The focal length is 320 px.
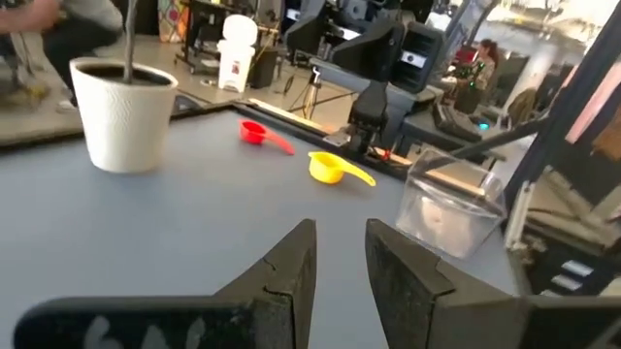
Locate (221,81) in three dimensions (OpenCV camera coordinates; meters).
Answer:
(-1.252, -1.308, 4.283)

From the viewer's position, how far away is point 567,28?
149.31 inches

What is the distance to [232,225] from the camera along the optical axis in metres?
0.42

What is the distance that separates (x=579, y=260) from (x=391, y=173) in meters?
0.42

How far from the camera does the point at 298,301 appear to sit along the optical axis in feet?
0.21

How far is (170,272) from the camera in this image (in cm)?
32.6

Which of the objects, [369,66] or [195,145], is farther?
[195,145]

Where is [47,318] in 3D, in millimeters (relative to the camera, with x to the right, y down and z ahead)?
(-30, 16, 35)

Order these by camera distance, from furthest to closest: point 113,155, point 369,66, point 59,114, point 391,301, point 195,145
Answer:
point 59,114 > point 195,145 > point 113,155 > point 369,66 > point 391,301

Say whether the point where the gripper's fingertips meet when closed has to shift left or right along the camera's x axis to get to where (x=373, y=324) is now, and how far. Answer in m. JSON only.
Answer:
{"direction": "right", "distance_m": 0.055}

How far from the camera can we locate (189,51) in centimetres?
488.1

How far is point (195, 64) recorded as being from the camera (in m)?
4.64

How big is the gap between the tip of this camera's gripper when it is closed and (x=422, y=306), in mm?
48

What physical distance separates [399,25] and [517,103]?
4.69 metres

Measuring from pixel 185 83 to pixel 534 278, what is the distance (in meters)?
4.22

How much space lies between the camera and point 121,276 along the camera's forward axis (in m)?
0.31

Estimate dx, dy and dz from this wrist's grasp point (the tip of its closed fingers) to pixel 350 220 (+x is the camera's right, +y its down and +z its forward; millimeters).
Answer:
(51, 52, 409)

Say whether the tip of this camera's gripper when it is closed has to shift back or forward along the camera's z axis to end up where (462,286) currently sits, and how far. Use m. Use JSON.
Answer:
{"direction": "back", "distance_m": 0.048}

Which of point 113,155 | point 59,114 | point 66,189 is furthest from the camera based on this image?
point 59,114

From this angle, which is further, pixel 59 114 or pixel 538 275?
pixel 59 114

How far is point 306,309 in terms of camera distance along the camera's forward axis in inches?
3.02

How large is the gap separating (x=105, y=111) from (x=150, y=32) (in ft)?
18.72

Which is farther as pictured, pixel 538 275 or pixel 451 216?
pixel 538 275

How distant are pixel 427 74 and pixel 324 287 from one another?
257 millimetres

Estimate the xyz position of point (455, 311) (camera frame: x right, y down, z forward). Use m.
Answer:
(0.024, 0.022, 0.052)

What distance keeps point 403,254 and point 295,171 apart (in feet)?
1.82

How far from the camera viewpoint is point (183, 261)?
34.6 centimetres
